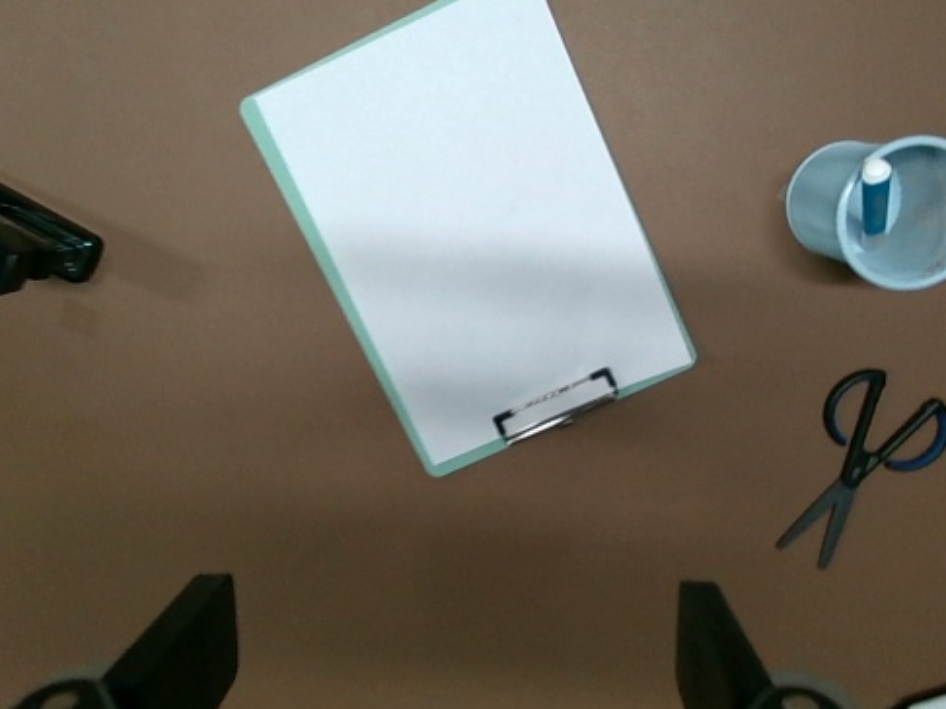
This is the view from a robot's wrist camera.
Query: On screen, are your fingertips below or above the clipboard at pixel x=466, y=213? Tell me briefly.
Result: The fingertips appear below the clipboard at pixel x=466, y=213 in the photo.
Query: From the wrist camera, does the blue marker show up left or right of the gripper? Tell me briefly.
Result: Measured against the claw, the blue marker lies right.
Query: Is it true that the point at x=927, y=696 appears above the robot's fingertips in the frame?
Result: No.
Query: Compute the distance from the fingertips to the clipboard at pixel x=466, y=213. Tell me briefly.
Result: Measured from the fingertips, the clipboard is 15.8 inches away.
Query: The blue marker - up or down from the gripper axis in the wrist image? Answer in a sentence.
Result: In the wrist camera frame, the gripper points at the blue marker by going up.
